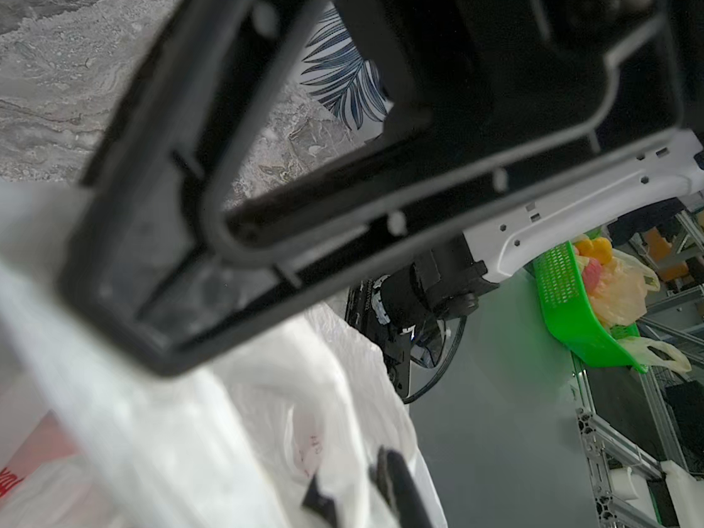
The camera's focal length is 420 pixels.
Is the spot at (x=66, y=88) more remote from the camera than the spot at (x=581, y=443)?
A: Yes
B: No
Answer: B
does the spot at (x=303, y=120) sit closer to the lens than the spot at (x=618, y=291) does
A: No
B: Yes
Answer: B
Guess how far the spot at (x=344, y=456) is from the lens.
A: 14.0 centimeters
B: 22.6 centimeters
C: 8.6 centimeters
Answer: C
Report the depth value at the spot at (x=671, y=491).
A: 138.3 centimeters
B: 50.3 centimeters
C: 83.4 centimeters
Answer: C
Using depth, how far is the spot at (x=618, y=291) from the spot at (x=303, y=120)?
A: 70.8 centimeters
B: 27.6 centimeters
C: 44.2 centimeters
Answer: A
